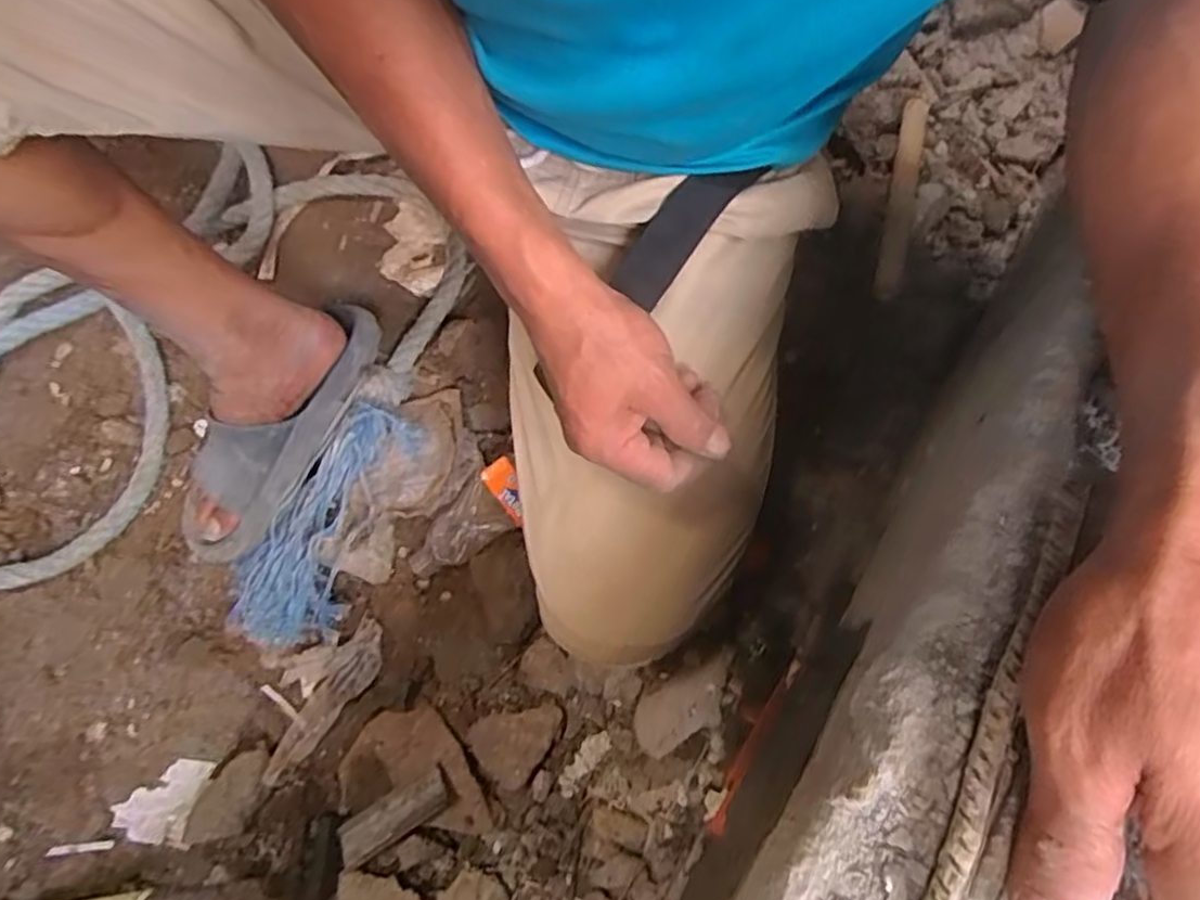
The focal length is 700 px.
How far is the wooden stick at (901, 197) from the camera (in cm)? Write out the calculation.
Opposite edges: (920, 94), (885, 300)
Real size: about 20.1 cm
Size in the image = sqrt((920 - 885)^2 + (300 - 94)^2) = 209 px
Distance = focal length * real size / size in the image = 700 * 20.1 / 209 = 67.3 cm
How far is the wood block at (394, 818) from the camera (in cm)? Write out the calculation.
Opposite edges: (340, 854), (447, 783)
Real size: about 11.6 cm
Size in the image = sqrt((447 - 340)^2 + (854 - 783)^2) = 128 px
Distance = focal length * real size / size in the image = 700 * 11.6 / 128 = 63.4 cm
